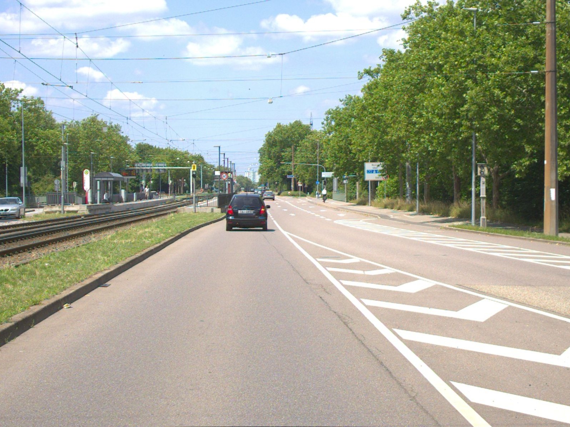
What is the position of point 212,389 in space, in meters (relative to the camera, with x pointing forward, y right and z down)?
(9.67, -0.57, 1.39)

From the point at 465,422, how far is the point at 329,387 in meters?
1.69

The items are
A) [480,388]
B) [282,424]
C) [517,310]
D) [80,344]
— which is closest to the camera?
[282,424]

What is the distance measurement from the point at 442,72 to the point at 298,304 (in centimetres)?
5206

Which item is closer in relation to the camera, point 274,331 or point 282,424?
point 282,424

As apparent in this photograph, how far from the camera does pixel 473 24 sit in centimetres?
5565

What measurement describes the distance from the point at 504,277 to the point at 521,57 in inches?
1218

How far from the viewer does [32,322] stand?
13257 millimetres

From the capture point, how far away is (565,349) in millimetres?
12523

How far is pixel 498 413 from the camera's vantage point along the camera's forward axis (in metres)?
8.78

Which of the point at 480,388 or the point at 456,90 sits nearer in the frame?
the point at 480,388

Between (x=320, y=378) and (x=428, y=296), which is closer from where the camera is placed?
(x=320, y=378)

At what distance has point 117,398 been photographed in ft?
29.8

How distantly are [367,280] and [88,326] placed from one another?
8.98 meters

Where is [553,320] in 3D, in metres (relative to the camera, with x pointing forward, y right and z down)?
(15.55, 3.40, 1.35)

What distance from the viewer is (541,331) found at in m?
14.2

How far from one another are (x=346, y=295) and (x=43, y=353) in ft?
25.5

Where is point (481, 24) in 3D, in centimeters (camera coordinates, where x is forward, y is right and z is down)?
(5674, 910, -873)

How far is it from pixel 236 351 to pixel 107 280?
8028 mm

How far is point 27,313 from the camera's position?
13.8 m

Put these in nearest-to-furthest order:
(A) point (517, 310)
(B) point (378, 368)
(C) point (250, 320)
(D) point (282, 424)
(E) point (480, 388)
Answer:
1. (D) point (282, 424)
2. (E) point (480, 388)
3. (B) point (378, 368)
4. (C) point (250, 320)
5. (A) point (517, 310)

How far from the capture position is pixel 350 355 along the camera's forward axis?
11.8m

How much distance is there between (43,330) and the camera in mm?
13534
